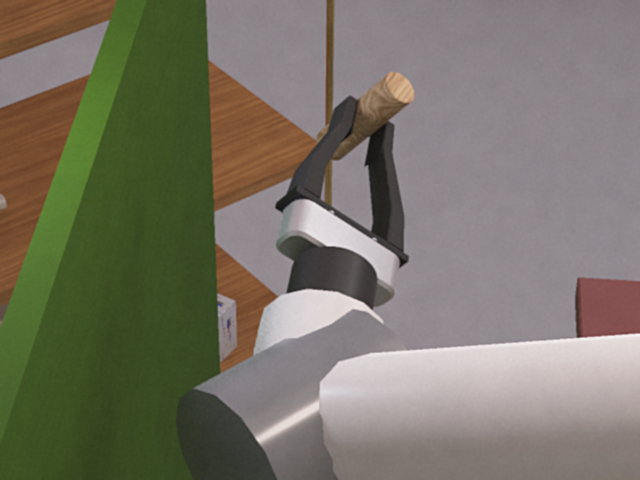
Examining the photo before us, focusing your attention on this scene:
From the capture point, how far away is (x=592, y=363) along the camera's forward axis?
868 mm

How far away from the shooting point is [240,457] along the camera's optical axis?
37.34 inches

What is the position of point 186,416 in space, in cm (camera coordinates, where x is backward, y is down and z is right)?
(-98.1, 9.9, -7.5)

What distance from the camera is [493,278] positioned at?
274.9cm

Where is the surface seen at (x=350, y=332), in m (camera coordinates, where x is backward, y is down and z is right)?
(-0.983, 0.052, 0.017)

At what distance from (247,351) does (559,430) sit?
1.306 m

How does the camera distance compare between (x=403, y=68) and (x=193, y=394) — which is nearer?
(x=193, y=394)

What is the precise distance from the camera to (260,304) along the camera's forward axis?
7.304 ft

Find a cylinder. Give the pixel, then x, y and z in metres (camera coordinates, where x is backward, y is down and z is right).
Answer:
[375,110], at (-1.142, -0.084, 0.036)

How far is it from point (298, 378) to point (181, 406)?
0.243ft

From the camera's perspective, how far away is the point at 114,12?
116.9 cm

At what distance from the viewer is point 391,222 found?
43.72 inches

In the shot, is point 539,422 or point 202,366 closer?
point 539,422

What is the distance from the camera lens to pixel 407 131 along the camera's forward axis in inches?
120.92

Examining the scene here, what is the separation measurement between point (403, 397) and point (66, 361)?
0.200 m

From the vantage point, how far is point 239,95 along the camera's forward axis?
208.9 cm

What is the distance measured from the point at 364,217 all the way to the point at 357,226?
70.33 inches
